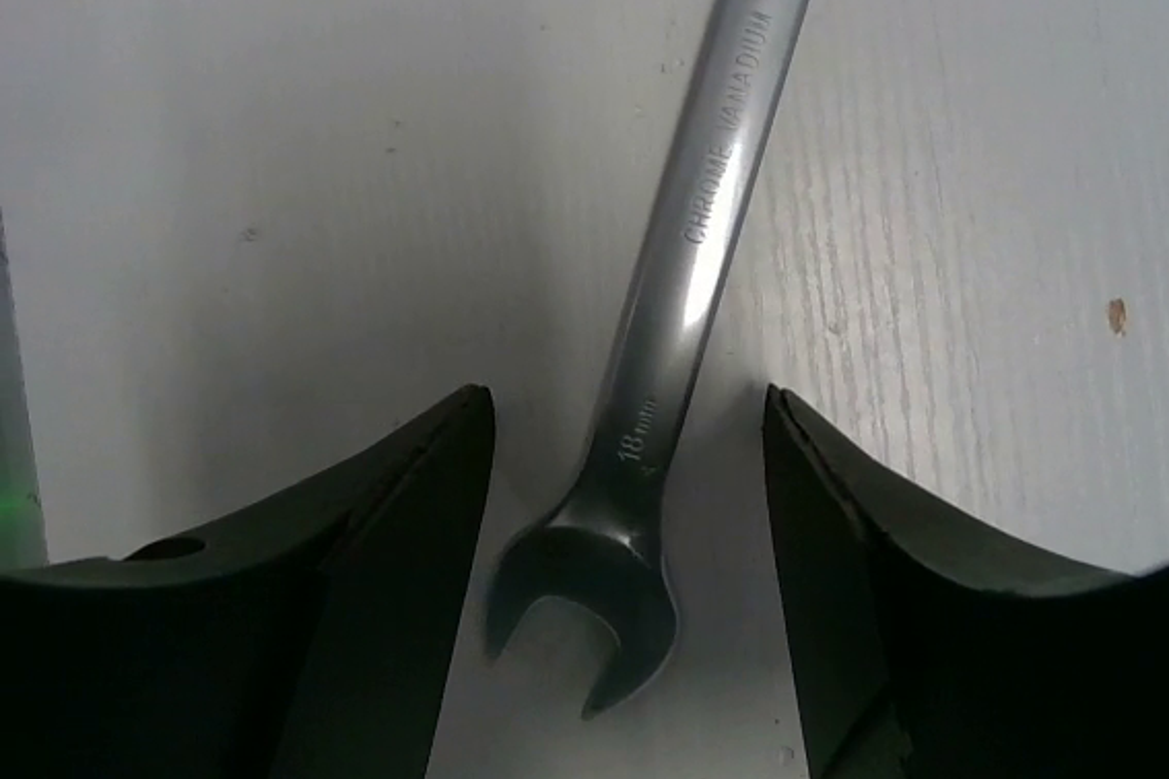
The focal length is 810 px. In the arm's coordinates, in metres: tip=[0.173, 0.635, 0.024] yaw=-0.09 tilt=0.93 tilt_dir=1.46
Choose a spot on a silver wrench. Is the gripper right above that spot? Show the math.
Silver wrench: pixel (702, 223)
Spot straight below the gripper: (626, 407)
Gap right in the picture ≈ 0.013 m
Gap up in the picture ≈ 0.033 m
Picture right, in the arm's axes = (cos(yaw), sin(yaw)) = (cos(-0.09), sin(-0.09)) = (0.996, -0.090)
Picture up, in the arm's axes = (-sin(yaw), cos(yaw)) = (0.090, 0.996)
Move = gap right * picture right + gap up * picture up = 0.013 * (0.996, -0.090) + 0.033 * (0.090, 0.996) = (0.016, 0.032) m
Target = tip + move = (0.173, 0.635) + (0.016, 0.032) = (0.189, 0.667) m
Distance to move = sqrt(0.016^2 + 0.032^2) = 0.036 m
Lined up (within 0.02 m)? 0.036 >= 0.02, so no
